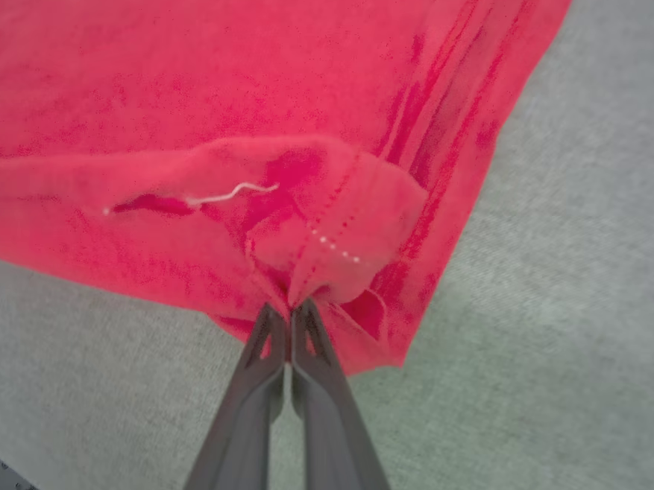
- pixel column 418, row 266 depth estimate: 14.0 centimeters
- d(pixel column 400, row 313, pixel column 65, row 65): 18.3 centimeters
- camera depth of pixel column 400, row 313: 13.8 centimeters
